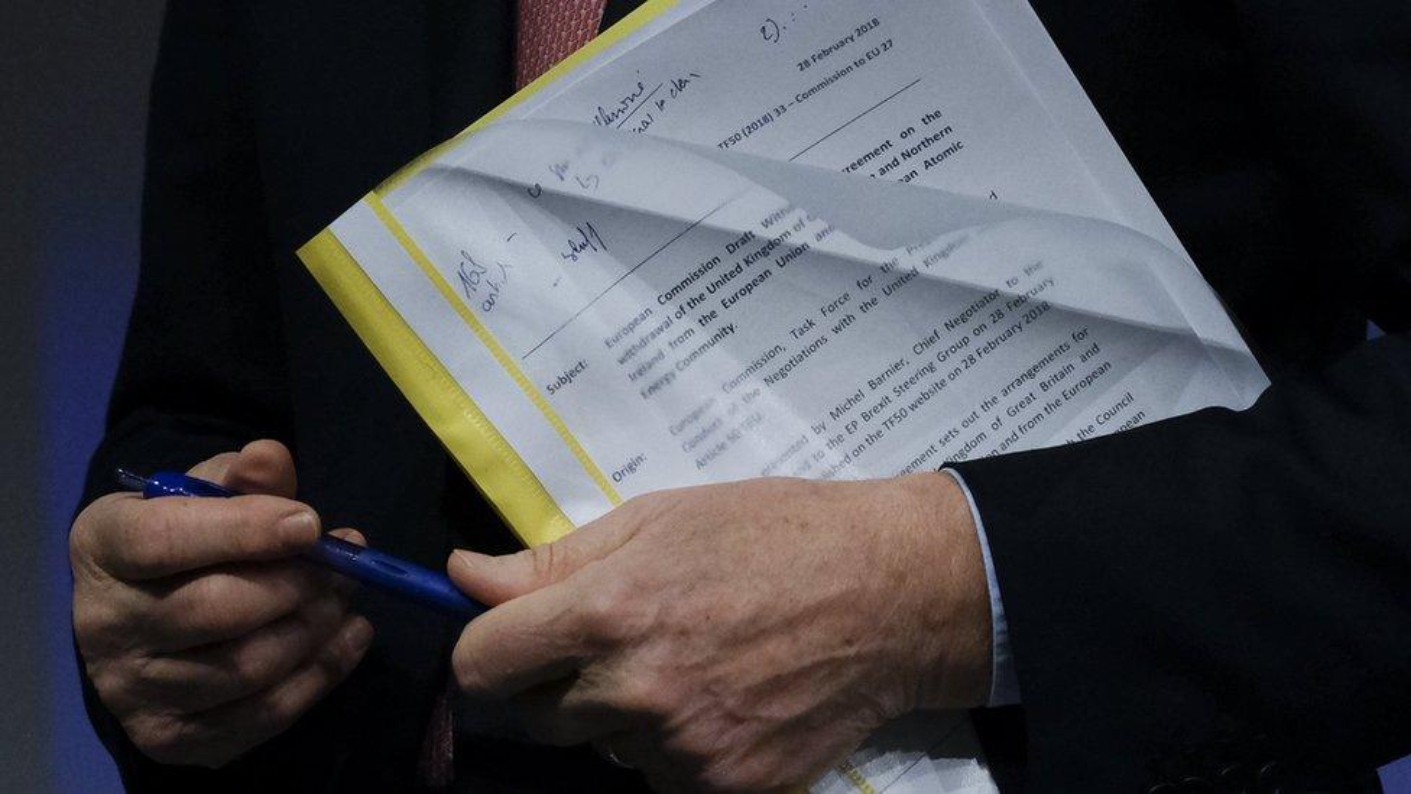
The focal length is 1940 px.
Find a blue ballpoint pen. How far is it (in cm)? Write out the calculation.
Position in the image: (331, 550)
Edge pixels: (120, 469), (485, 611)
Apparent span = √((485 − 120)² + (611 − 469)²) = 392 px
True span ≈ 12.5 cm
Depth = focal length × true span / apparent span = 1940 × 12.5 / 392 = 61.9 cm
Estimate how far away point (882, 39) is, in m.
0.647
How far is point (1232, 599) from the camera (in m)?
0.610
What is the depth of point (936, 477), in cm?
62.4
